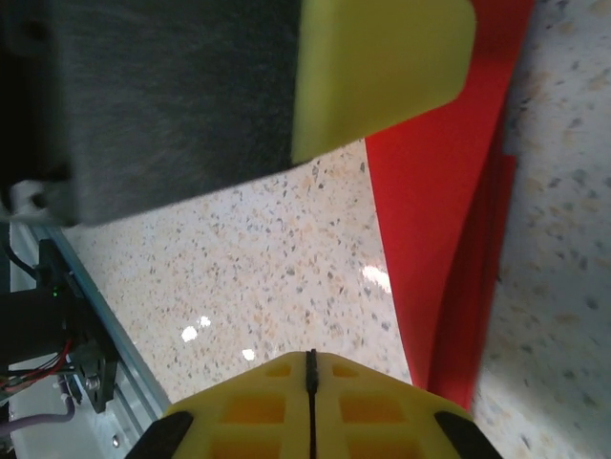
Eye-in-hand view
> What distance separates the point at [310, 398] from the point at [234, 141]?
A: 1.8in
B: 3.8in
A
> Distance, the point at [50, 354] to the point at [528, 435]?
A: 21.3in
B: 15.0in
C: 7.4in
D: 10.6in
B
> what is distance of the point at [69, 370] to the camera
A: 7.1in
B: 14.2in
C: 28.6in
B
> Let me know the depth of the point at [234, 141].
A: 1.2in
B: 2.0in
B
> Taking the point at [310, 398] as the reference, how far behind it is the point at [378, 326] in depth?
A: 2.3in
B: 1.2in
A
